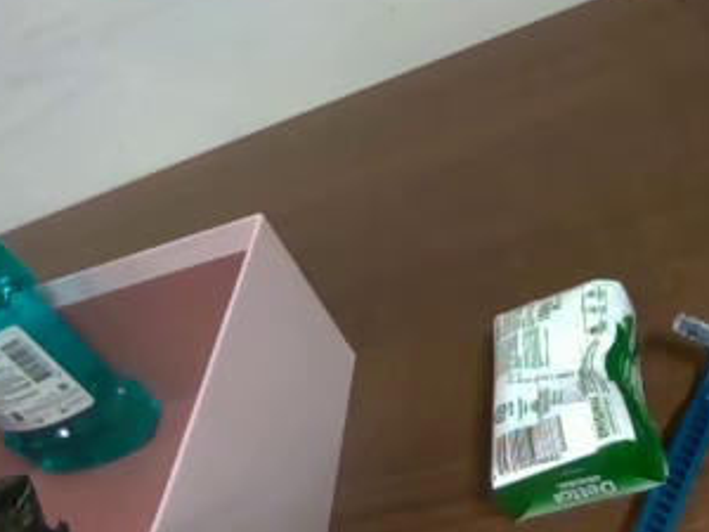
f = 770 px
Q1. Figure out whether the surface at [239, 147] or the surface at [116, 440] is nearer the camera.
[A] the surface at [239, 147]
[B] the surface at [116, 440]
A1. B

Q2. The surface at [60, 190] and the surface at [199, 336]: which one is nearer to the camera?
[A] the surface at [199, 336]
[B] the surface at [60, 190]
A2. A

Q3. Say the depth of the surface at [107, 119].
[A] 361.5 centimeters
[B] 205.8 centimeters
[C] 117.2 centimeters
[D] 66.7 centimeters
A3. D

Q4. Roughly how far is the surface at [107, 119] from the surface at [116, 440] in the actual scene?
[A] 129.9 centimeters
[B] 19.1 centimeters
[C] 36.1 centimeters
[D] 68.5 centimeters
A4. C

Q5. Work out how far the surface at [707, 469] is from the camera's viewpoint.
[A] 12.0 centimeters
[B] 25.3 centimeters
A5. B

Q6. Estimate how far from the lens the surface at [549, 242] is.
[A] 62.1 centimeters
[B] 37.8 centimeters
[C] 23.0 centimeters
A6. B

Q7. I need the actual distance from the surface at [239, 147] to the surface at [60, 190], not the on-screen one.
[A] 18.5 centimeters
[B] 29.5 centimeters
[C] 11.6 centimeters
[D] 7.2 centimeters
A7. A

